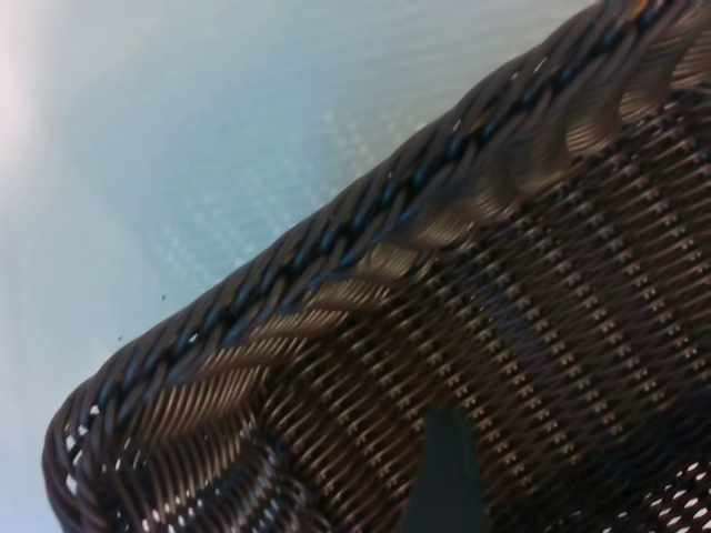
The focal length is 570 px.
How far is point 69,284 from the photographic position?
0.277 metres

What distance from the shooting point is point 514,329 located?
0.234 m

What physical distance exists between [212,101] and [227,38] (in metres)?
0.027

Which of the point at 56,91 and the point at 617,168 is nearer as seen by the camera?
the point at 617,168

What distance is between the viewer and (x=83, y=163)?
0.263 metres

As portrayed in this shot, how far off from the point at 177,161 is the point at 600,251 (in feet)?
0.603

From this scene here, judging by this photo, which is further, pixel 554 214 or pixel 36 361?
pixel 36 361

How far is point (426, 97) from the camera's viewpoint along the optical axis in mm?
241

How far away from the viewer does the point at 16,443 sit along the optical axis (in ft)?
0.982

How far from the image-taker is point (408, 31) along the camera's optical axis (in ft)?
0.776

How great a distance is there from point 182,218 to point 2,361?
0.404 ft

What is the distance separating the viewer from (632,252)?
8.89 inches

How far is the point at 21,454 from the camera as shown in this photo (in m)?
0.300

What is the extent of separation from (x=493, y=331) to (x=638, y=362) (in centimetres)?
5.9

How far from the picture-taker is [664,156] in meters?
0.217

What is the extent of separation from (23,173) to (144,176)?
58 mm

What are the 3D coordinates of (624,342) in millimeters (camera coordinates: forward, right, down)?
(233, 106, 37)

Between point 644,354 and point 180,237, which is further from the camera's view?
point 180,237

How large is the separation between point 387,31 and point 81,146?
5.74 inches

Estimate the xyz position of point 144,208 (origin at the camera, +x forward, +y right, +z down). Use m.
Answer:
(0.265, -0.100, -0.020)

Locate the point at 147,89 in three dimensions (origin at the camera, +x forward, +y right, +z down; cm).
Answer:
(25.3, -9.4, -7.1)
